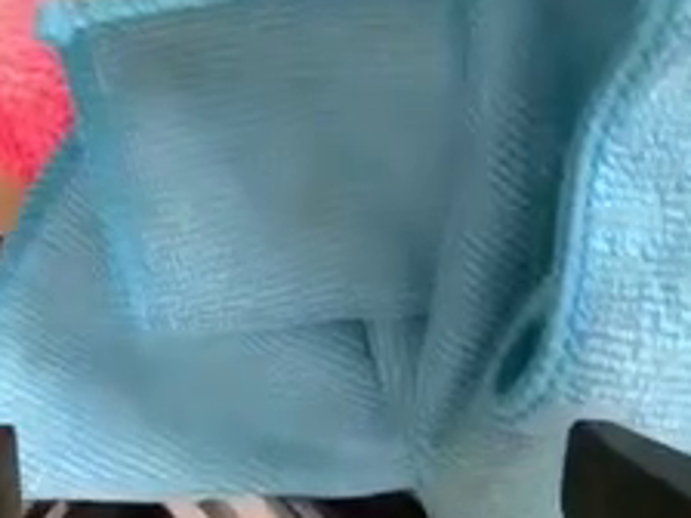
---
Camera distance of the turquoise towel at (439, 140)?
About 18.6 centimeters from the camera.
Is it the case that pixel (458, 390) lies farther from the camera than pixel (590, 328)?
yes
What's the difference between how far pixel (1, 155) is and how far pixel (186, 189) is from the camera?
I'd say 3.1 centimeters.
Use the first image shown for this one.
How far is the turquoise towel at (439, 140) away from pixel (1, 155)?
It's about 9.3 centimeters.
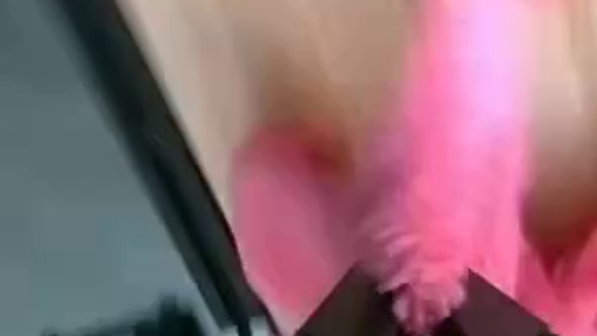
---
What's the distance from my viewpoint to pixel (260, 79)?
Estimated at 22.5 centimeters.
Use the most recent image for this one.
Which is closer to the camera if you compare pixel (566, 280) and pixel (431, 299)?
The closer one is pixel (431, 299).
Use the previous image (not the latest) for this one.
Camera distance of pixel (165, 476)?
About 21.6 centimeters from the camera.
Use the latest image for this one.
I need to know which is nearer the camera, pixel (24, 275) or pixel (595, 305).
Pixel (595, 305) is closer.
